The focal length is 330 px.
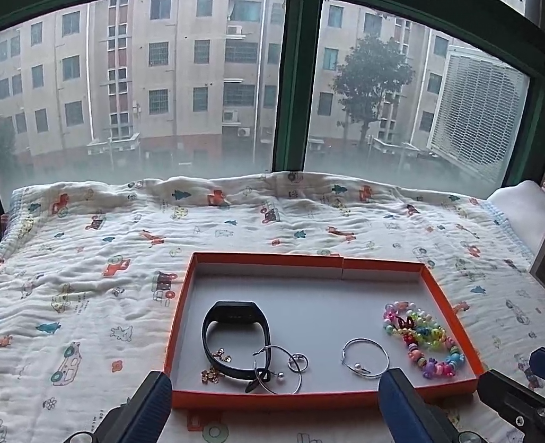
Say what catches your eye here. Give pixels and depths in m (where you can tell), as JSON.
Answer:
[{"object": "small ring", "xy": [301, 362]}, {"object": "colourful bead bracelet", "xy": [424, 341]}, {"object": "black wristband", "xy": [235, 312], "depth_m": 0.313}, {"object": "orange-rimmed tray", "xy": [326, 401], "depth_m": 0.227}]

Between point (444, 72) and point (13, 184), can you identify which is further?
point (444, 72)

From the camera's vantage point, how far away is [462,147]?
2.140 ft

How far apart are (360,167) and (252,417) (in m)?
0.523

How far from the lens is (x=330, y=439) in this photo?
0.701 ft

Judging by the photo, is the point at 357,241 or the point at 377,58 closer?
the point at 357,241

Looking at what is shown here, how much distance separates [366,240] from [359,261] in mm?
105

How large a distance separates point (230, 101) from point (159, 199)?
0.205 m

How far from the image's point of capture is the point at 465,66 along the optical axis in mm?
552

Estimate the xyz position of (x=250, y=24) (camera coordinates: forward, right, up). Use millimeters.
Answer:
(470, -36, 332)

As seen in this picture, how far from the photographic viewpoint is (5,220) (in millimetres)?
465

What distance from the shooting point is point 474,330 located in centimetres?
33.2

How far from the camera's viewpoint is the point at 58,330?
29.0 centimetres

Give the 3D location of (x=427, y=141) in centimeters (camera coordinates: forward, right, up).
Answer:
(63.3, 32.7, 18.4)

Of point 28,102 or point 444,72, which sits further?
point 444,72

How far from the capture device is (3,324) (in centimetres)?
27.5

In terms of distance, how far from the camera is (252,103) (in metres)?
0.541

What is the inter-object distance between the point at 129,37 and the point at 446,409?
2.156ft
